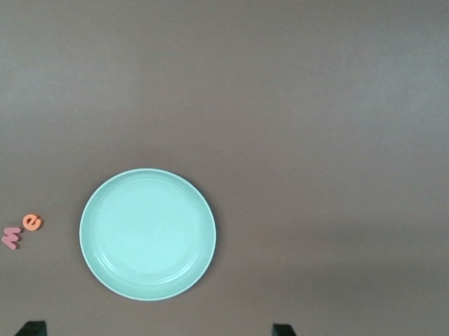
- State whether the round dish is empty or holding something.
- It's empty.
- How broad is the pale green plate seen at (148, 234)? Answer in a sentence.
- I'd estimate 7.9 inches.
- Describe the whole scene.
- A round, pale turquoise plate lies on a plain grey-brown surface. To its left are two small letter-shaped pieces, one orange and one pink, and two dark tips show at the bottom edge. The rest of the surface is bare.
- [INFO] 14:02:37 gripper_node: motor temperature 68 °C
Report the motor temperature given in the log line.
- 68 °C
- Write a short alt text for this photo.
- A round turquoise plate and two small foam-like letter shapes sit on a plain grey-brown surface.
